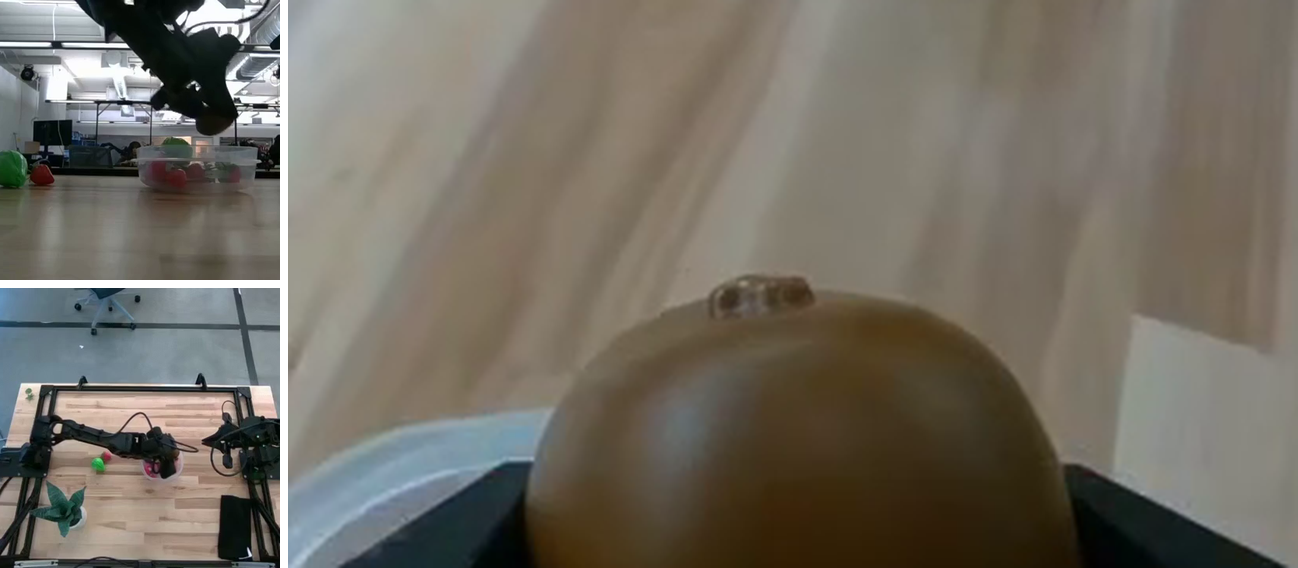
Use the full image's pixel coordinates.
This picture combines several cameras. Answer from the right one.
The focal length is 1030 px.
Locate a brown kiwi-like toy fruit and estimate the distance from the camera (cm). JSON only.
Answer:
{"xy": [804, 556], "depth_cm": 7.9}

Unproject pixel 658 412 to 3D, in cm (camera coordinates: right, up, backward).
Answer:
(-1.1, -1.1, -8.4)

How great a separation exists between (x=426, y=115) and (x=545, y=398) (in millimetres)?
85

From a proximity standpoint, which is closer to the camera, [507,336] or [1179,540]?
[1179,540]

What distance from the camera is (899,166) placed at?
255 mm

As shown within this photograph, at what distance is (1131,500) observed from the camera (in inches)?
3.86

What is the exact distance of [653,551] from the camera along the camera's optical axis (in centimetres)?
8.0

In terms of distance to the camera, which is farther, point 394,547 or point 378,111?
point 378,111

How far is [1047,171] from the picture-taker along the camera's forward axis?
0.259 meters

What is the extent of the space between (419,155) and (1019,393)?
0.188 metres

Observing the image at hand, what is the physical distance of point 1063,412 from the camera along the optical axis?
8.82 inches

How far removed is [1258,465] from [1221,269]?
50 mm

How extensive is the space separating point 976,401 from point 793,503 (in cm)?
1.9

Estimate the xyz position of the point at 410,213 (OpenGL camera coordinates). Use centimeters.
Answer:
(-9.0, 1.7, -23.4)

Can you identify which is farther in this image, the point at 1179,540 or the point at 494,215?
the point at 494,215

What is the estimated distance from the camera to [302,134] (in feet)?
0.796

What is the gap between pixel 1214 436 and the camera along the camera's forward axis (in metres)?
0.226

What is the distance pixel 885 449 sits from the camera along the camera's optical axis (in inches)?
3.23
